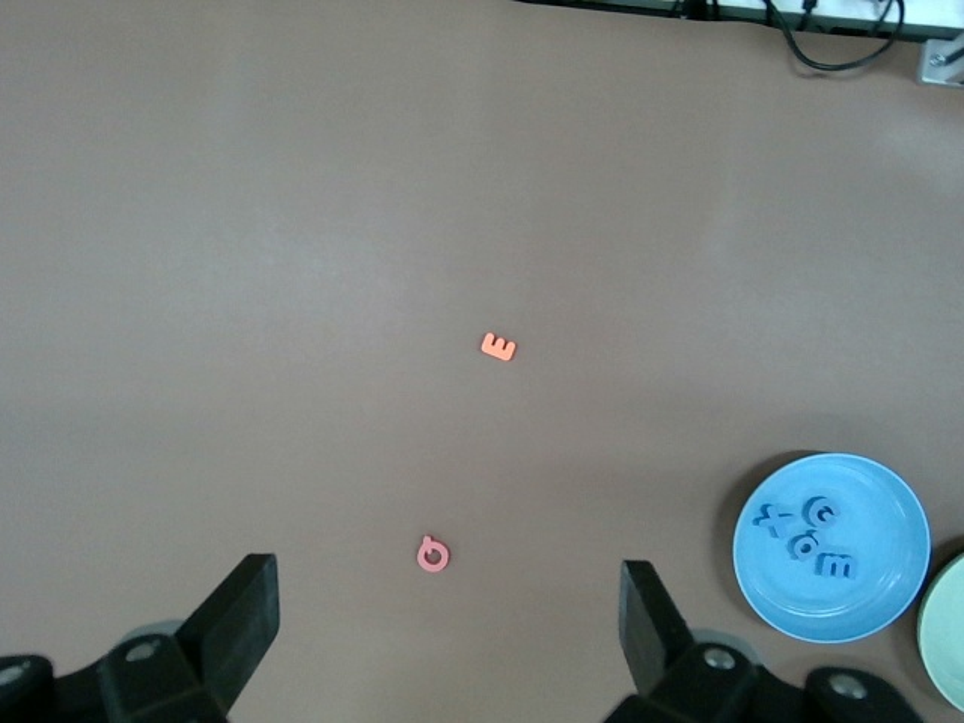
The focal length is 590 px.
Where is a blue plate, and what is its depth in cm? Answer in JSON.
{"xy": [866, 594], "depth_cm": 60.7}
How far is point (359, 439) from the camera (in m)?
0.62
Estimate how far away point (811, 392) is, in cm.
60.2
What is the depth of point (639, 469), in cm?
61.1
